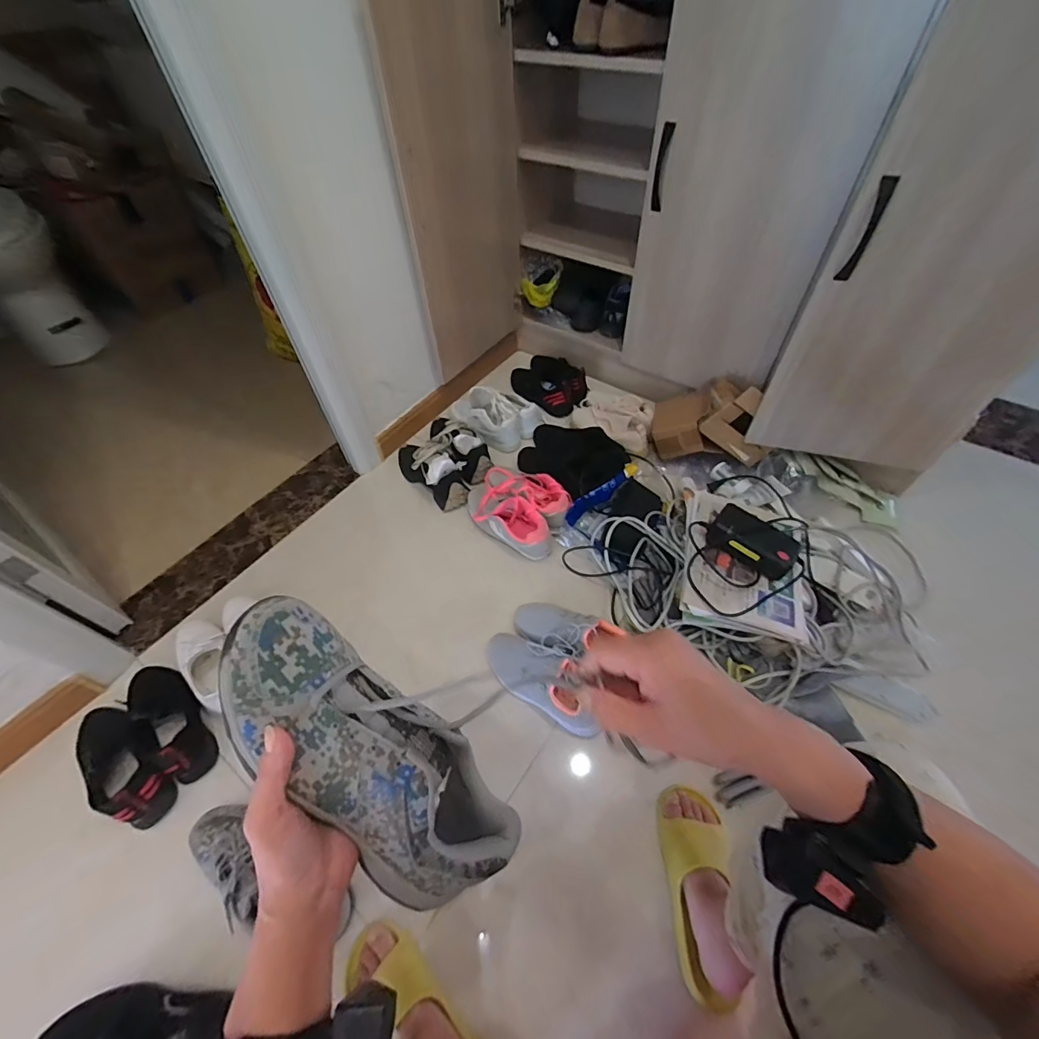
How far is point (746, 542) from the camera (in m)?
0.838
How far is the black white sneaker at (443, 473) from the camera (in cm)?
115.5
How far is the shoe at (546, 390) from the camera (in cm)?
138.0
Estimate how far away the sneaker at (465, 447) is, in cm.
119.9
